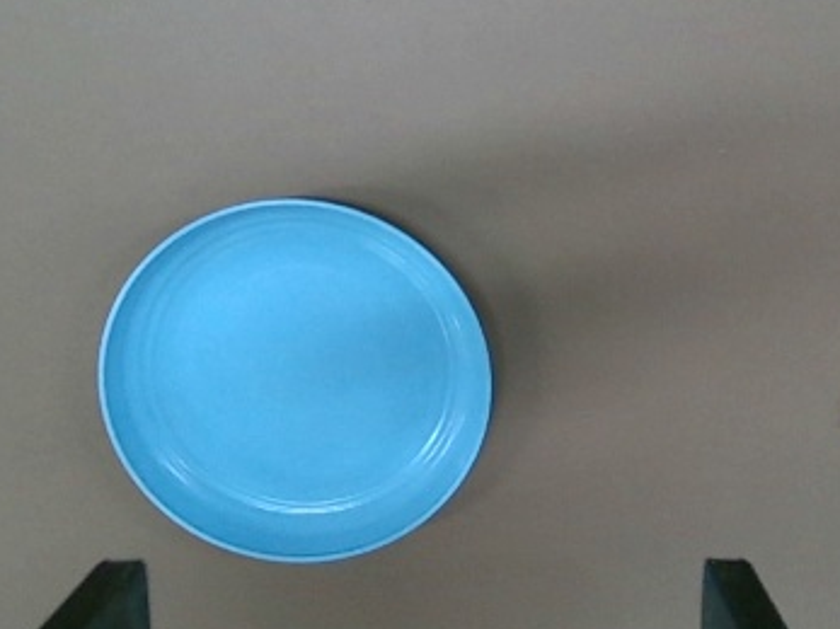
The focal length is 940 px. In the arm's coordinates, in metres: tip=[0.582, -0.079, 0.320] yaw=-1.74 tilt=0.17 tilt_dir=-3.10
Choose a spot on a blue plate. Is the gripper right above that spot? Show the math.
Blue plate: at (294, 371)
Where the gripper would land: (442, 186)
Error right in the image: about -0.081 m
Error up in the image: about -0.096 m
Image right, in the arm's axes = (cos(yaw), sin(yaw)) = (cos(-1.74), sin(-1.74)) = (-0.168, -0.986)
Image up, in the arm's axes = (-sin(yaw), cos(yaw)) = (0.986, -0.168)
Move = error right * image right + error up * image up = -0.081 * (-0.168, -0.986) + (-0.096) * (0.986, -0.168) = (-0.081, 0.096) m
Goal = tip + move = (0.582, -0.079) + (-0.081, 0.096) = (0.501, 0.017) m
Length of the move = sqrt((-0.081)^2 + 0.096^2) = 0.126 m
Lined up (within 0.02 m)? 0.126 >= 0.02, so no
